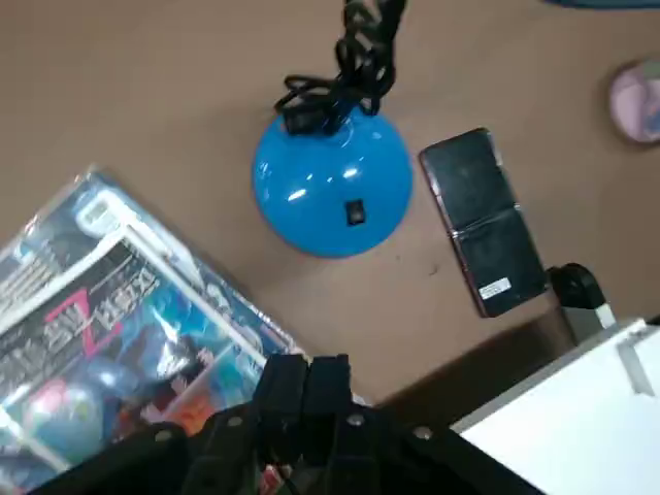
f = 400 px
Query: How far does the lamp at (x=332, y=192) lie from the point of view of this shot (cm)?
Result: 34.5 cm or so.
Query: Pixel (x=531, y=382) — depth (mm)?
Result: About 260 mm from the camera.
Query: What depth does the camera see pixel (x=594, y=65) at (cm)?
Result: Estimated at 40.9 cm.
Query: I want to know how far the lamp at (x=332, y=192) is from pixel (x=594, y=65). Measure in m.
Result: About 0.313 m apart.
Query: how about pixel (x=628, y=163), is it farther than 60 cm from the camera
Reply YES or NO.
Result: NO.
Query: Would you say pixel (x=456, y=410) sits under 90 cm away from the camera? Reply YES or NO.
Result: YES.
